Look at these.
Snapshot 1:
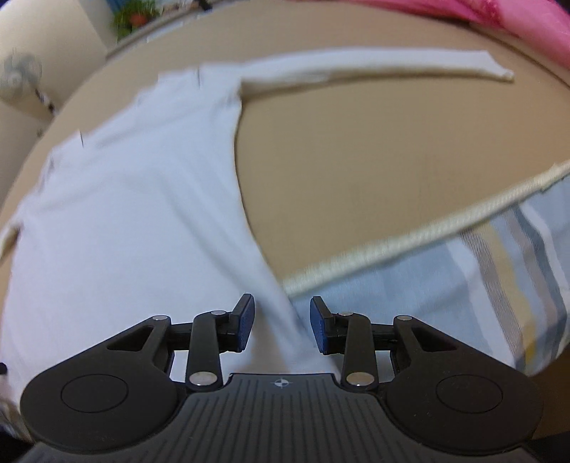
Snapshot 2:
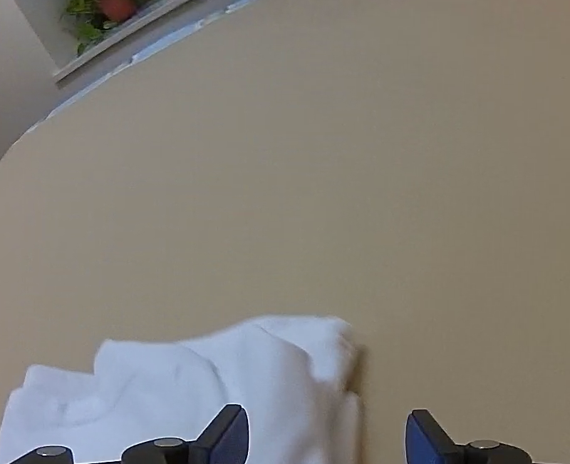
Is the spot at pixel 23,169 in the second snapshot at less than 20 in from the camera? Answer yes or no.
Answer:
no
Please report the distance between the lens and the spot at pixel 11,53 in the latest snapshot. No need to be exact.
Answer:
About 72 in from the camera.
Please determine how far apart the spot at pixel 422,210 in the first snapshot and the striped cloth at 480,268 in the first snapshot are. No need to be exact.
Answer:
It comes to 2 in.
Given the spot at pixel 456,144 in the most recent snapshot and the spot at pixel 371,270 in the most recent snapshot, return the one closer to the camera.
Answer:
It looks like the spot at pixel 371,270 in the most recent snapshot is nearer.
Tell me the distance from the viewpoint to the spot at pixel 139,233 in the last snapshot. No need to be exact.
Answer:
The depth is 21 in.
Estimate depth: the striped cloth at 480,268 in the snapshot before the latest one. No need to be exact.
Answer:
I'd say 5 in.
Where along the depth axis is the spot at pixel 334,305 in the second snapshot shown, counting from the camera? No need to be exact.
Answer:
13 in, roughly.
